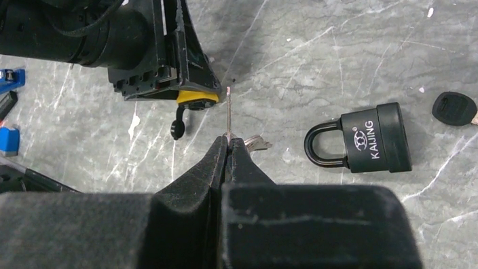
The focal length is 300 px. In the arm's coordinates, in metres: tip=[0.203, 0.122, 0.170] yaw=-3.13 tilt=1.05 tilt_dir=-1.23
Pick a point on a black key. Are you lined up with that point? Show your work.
Black key: at (453, 106)
Where the gripper would land if it went straight down: (315, 138)
Error right in the picture ≈ 0.112 m
Error up in the picture ≈ 0.026 m
Picture right, in the arm's axes = (cos(yaw), sin(yaw)) = (cos(-3.13), sin(-3.13)) = (-1.000, -0.012)
Picture up, in the arm's axes = (-sin(yaw), cos(yaw)) = (0.012, -1.000)
Move = error right * picture right + error up * picture up = 0.112 * (-1.000, -0.012) + 0.026 * (0.012, -1.000) = (-0.112, -0.027) m
New position = tip + move = (0.203, 0.122) + (-0.112, -0.027) = (0.091, 0.095) m
Length of the move = sqrt((-0.112)^2 + (-0.027)^2) = 0.115 m
Lined up (within 0.02 m)? 0.115 >= 0.02, so no
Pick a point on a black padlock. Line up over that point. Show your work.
Black padlock: at (371, 127)
Where the gripper would land if it went straight down: (315, 138)
Error right in the picture ≈ 0.051 m
Error up in the picture ≈ 0.009 m
Picture right, in the arm's axes = (cos(yaw), sin(yaw)) = (cos(-3.13), sin(-3.13)) = (-1.000, -0.012)
Picture up, in the arm's axes = (-sin(yaw), cos(yaw)) = (0.012, -1.000)
Move = error right * picture right + error up * picture up = 0.051 * (-1.000, -0.012) + 0.009 * (0.012, -1.000) = (-0.051, -0.010) m
New position = tip + move = (0.203, 0.122) + (-0.051, -0.010) = (0.152, 0.112) m
Length of the move = sqrt((-0.051)^2 + (-0.010)^2) = 0.052 m
Lined up before moving (within 0.02 m)? 0.052 >= 0.02, so no
